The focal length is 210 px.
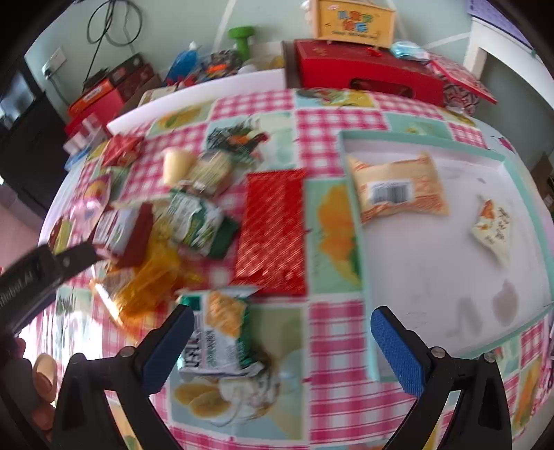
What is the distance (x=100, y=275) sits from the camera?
0.628ft

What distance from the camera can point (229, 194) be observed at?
21.6 cm

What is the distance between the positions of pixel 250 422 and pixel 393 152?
314 millimetres

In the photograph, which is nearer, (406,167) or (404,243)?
(406,167)

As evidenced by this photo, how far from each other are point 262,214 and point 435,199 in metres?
0.162

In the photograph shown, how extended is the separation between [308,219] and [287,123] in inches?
5.89

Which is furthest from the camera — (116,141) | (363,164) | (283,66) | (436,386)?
(283,66)

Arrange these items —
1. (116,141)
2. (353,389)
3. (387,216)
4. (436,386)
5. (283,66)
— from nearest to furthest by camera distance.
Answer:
(436,386) < (353,389) < (387,216) < (116,141) < (283,66)

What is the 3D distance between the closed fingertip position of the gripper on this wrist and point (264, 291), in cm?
3.9

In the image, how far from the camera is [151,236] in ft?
0.495

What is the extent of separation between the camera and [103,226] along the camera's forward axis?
0.140m

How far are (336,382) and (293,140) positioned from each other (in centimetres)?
25.7

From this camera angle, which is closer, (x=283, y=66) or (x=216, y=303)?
(x=216, y=303)

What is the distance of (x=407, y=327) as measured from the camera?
0.470ft

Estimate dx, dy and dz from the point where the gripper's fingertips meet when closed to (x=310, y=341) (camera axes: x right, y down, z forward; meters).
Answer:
(0.022, 0.039, 0.022)

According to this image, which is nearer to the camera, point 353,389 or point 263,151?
point 353,389

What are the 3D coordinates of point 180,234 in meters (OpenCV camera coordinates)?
(-0.089, -0.008, 0.174)

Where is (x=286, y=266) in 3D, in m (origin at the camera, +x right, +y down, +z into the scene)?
(0.005, 0.018, 0.170)

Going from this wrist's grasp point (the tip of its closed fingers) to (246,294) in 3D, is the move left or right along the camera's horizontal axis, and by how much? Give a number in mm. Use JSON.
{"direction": "left", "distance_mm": 26}

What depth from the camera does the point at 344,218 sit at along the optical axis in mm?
192

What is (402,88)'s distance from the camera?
310mm

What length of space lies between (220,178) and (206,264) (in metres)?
0.087

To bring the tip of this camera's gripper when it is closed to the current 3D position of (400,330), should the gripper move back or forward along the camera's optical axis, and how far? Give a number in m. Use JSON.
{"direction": "back", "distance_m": 0.050}

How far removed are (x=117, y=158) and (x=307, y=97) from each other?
0.301m

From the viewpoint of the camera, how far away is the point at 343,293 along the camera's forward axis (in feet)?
0.539

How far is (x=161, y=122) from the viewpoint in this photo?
0.948ft

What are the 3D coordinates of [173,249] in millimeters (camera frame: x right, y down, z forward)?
(-91, 4, 164)
